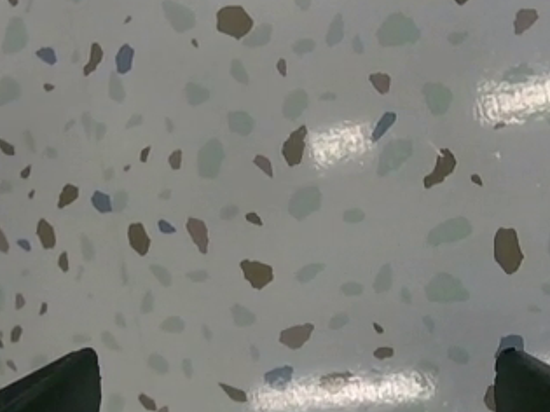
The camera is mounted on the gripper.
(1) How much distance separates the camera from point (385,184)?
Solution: 32.5 cm.
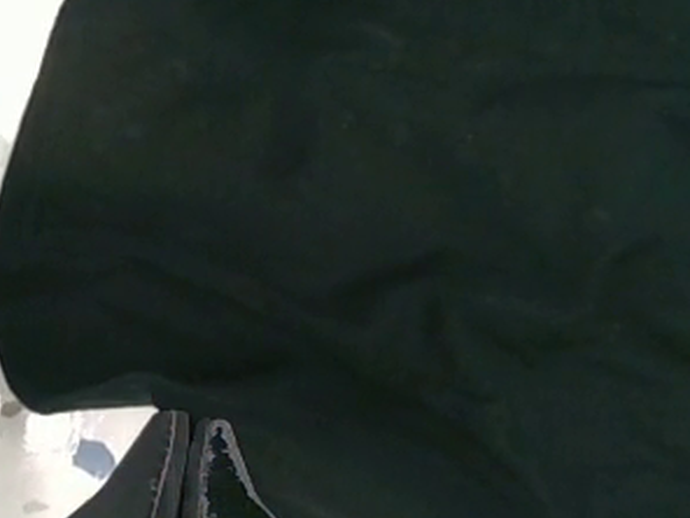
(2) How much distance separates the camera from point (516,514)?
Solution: 31.3 cm.
